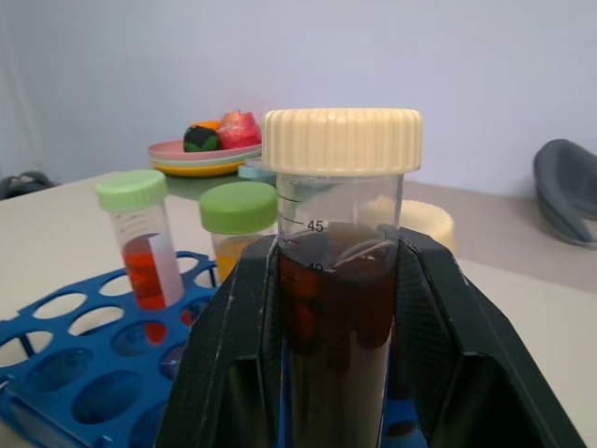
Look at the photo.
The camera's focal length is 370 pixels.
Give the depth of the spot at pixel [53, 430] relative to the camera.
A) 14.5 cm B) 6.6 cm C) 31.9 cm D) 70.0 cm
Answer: A
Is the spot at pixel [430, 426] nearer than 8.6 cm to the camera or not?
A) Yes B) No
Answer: A
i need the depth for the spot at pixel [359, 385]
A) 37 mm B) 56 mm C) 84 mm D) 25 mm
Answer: C
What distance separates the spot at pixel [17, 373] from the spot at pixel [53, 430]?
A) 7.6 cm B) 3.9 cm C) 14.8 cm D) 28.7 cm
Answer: B
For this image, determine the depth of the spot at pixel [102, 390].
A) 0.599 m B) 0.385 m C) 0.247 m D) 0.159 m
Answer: D
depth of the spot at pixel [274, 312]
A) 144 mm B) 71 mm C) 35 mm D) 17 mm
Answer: B
